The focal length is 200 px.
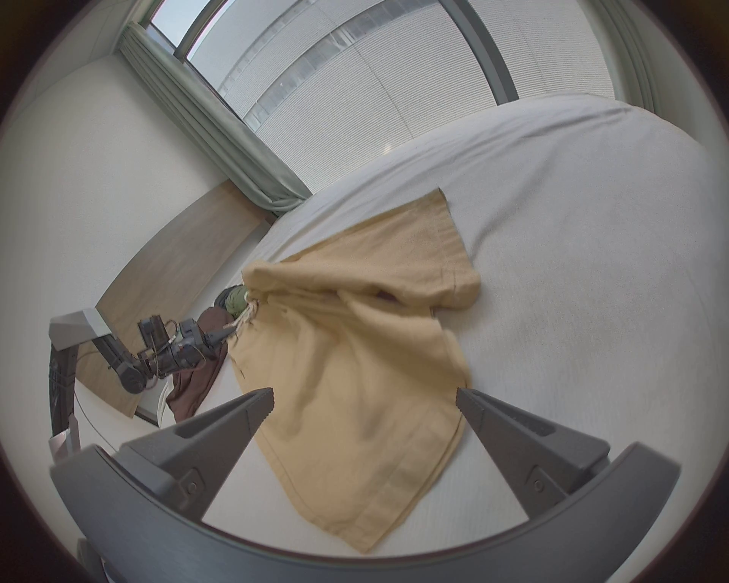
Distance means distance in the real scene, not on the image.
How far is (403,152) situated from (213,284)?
3.787 feet

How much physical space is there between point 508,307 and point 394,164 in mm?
633

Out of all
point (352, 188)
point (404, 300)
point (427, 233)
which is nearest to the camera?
point (404, 300)

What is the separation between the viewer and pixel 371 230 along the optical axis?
320 mm

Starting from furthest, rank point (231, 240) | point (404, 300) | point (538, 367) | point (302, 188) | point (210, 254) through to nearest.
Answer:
point (302, 188), point (231, 240), point (210, 254), point (404, 300), point (538, 367)

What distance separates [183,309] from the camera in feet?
2.453

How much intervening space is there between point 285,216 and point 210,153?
27.36 inches

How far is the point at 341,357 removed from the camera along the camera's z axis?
194 millimetres

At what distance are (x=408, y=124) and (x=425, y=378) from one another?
1.248 metres

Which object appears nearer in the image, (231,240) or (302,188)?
(231,240)

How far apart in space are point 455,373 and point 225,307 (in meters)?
0.635

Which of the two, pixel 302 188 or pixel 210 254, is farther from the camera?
pixel 302 188

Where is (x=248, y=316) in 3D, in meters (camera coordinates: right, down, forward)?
(-0.250, 0.054, 0.386)

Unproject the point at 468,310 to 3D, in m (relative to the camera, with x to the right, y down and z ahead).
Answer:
(0.083, 0.015, 0.145)

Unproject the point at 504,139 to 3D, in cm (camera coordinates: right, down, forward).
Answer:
(30.3, -32.8, 30.1)

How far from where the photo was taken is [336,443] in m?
0.136

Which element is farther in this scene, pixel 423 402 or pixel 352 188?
pixel 352 188

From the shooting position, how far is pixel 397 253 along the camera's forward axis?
246mm

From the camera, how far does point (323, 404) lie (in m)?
0.169

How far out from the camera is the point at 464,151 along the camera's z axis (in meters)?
0.356

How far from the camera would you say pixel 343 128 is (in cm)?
93.5

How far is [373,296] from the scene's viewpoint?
0.179 metres
